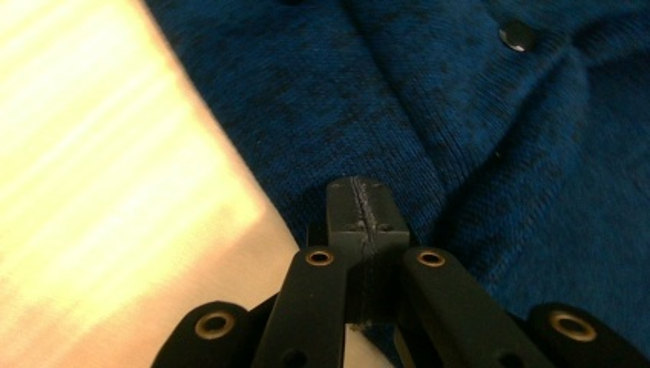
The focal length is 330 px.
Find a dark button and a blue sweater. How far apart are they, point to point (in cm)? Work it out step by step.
Dark button: pixel (517, 37), depth ≈ 11.2 cm
Blue sweater: pixel (380, 89), depth ≈ 10.1 cm
Difference in the image plane ≈ 5.3 cm
Depth difference = 11.2 - 10.1 = 1.1 cm
Total distance = sqrt(difference in the image plane^2 + depth difference^2) = sqrt(5.3^2 + 1.1^2) = 5.4 cm
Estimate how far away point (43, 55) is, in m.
0.117
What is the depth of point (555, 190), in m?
0.096
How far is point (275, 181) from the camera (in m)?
0.095
